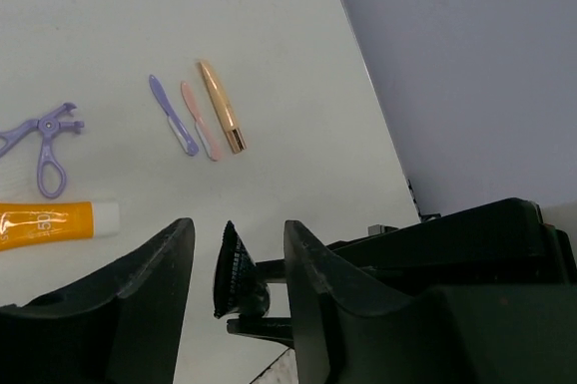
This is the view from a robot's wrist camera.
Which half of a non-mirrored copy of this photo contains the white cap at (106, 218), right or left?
Left.

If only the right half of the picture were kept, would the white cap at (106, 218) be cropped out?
Yes.

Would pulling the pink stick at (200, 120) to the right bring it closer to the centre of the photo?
Yes.

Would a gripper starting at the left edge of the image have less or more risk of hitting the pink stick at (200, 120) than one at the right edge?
More.

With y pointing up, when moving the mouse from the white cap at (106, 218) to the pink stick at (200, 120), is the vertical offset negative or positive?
Positive.

